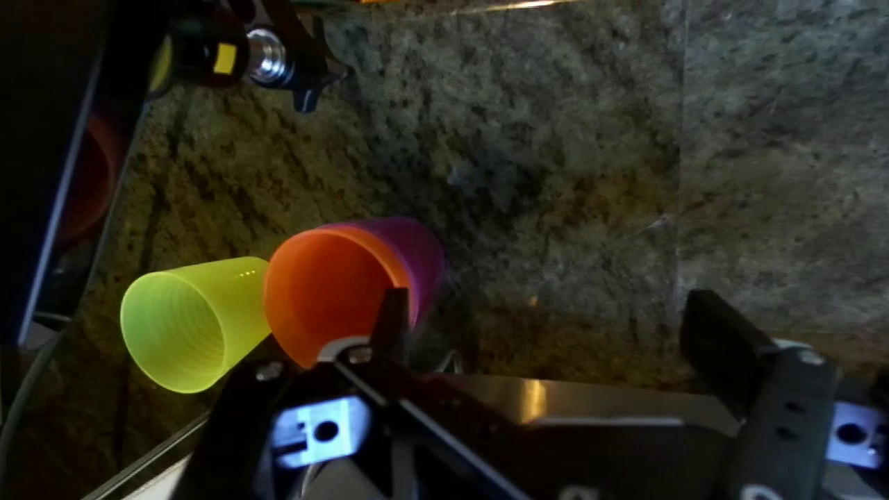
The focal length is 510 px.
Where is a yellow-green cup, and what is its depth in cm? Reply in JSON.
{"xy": [192, 317], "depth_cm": 35.3}
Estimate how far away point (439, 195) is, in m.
0.327
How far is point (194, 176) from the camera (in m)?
0.376
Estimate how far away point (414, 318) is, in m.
0.253
